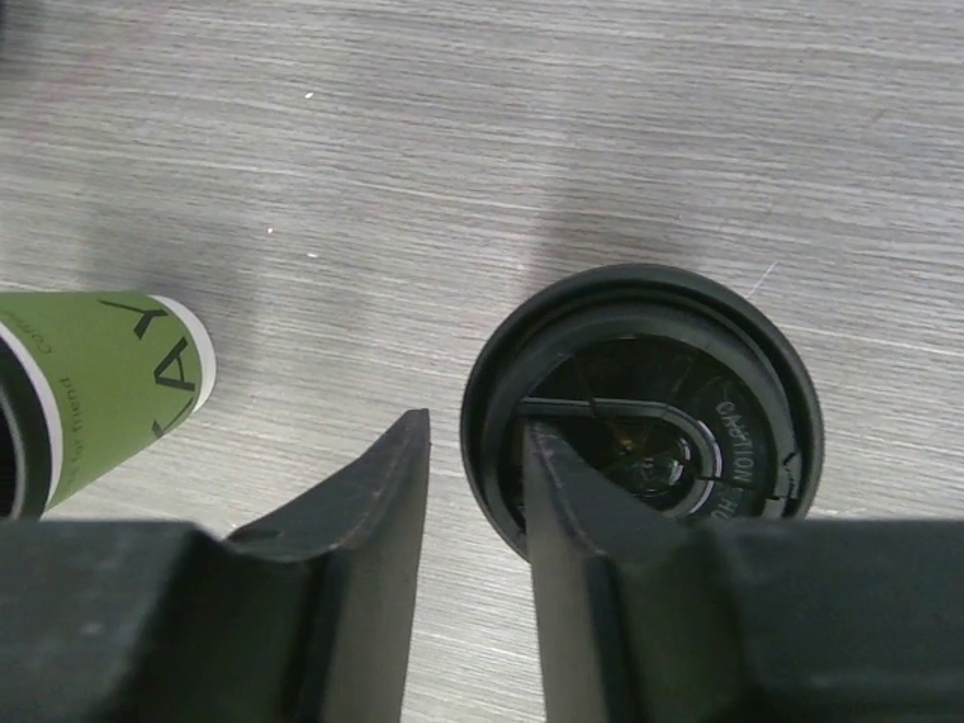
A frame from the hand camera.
The straight-line distance between the gripper tips and the green cup at (106, 369) is 13.9 centimetres.
